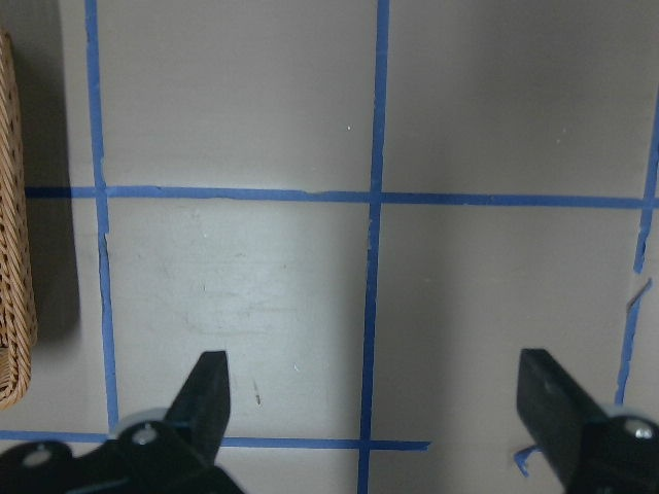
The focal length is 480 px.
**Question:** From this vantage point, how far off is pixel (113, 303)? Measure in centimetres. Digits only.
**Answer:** 43.2

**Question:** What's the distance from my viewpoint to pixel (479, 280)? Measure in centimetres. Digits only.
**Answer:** 42.9

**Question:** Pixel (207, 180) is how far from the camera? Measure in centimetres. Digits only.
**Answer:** 41.3

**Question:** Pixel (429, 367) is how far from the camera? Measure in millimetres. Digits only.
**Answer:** 444

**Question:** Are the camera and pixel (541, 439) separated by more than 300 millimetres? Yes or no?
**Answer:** no

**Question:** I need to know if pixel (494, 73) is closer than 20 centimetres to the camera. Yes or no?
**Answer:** no

